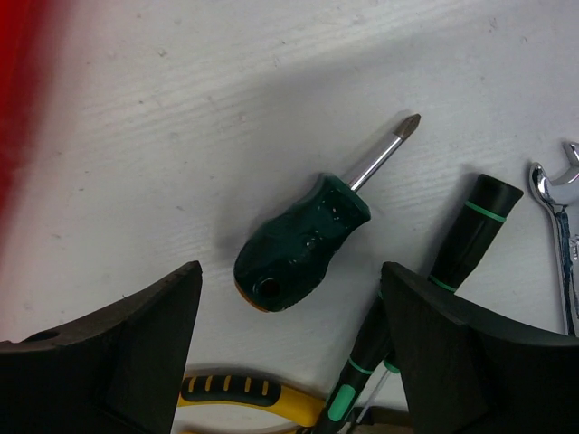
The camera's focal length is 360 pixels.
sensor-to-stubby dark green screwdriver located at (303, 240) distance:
5.3 inches
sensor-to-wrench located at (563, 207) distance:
6.0 inches
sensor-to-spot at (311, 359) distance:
7.2 inches
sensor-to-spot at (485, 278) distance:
6.5 inches
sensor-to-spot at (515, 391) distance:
2.4 inches
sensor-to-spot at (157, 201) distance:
6.3 inches
